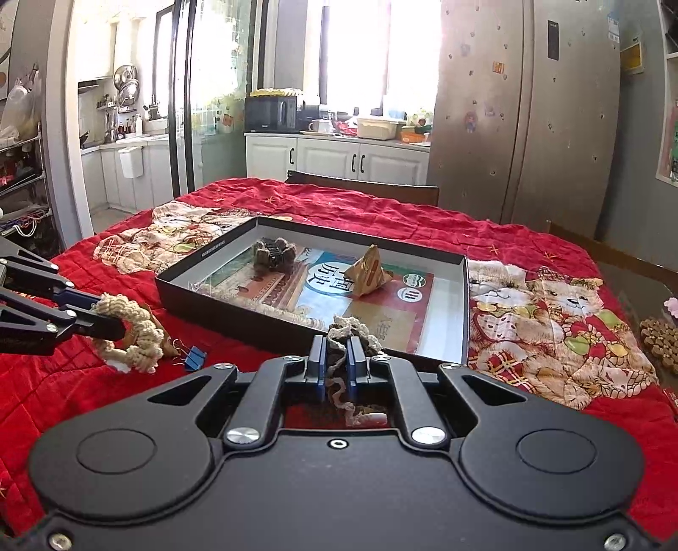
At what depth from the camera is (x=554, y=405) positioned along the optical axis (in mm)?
57

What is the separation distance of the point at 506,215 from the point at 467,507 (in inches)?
59.32

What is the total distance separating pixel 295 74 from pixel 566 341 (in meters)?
2.504

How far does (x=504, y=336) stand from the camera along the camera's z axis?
294mm

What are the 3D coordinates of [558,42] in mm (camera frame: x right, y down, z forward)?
(974, -986, 855)

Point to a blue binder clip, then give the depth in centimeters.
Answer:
[195, 358], 25.2 centimeters

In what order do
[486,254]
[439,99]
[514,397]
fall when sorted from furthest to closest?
[439,99] → [486,254] → [514,397]

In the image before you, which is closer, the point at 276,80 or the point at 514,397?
the point at 514,397

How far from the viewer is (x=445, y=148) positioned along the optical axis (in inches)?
51.74

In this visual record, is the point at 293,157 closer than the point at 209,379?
No

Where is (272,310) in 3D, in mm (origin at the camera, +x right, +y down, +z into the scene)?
(-67, 46, 323)

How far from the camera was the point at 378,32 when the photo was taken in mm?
1846

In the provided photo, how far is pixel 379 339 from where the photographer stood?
11.48 inches

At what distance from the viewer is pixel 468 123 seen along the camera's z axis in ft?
3.995

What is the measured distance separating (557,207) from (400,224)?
1105 millimetres

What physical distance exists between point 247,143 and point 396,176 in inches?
44.35

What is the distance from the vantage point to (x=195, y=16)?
1.352 meters

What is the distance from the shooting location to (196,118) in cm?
178.6
